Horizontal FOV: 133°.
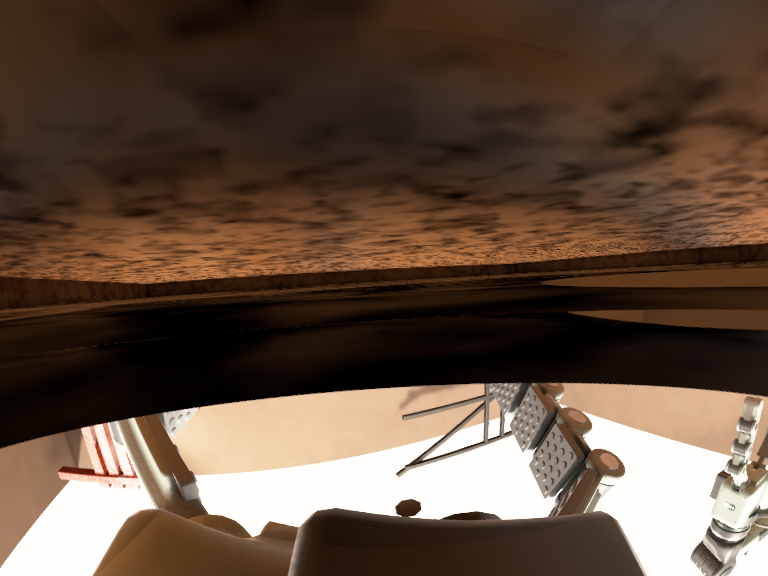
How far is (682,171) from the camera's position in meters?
0.14

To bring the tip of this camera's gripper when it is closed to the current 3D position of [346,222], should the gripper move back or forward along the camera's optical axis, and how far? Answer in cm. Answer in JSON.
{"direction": "forward", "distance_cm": 16.0}

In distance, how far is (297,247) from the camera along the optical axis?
0.47 metres

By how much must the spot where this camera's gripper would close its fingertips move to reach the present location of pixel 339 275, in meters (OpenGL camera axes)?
(-0.196, 0.082, -1.310)

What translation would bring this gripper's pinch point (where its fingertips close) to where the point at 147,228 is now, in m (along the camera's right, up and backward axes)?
(-0.197, 0.076, -0.078)

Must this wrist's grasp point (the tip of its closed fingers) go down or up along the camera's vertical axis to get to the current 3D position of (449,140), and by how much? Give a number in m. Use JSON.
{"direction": "up", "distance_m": 0.088}

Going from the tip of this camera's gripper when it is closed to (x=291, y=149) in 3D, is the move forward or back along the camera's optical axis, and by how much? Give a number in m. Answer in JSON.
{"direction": "back", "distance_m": 0.021}

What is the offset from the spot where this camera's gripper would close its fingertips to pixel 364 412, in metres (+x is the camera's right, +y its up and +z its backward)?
(-0.162, -1.021, -2.493)

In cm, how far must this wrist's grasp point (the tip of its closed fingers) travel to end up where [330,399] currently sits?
258.5

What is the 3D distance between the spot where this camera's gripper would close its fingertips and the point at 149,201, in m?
0.16

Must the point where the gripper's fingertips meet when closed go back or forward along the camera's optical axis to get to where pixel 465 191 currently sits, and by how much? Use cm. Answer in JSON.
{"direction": "forward", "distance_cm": 6.6}

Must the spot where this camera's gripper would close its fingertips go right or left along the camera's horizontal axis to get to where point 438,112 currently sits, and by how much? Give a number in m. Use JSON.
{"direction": "right", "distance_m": 0.021}

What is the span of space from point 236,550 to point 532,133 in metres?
0.15

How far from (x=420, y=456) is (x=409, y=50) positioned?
2.69m

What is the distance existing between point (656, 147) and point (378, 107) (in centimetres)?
13.5

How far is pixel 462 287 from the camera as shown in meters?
0.07

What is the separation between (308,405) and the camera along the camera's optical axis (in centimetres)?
247.9

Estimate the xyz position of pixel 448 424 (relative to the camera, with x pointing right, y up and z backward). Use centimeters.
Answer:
(61.5, -130.2, -292.7)

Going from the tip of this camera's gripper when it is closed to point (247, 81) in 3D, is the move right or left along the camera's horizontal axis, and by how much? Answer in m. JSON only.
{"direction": "left", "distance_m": 0.036}

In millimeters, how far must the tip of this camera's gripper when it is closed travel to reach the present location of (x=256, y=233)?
232
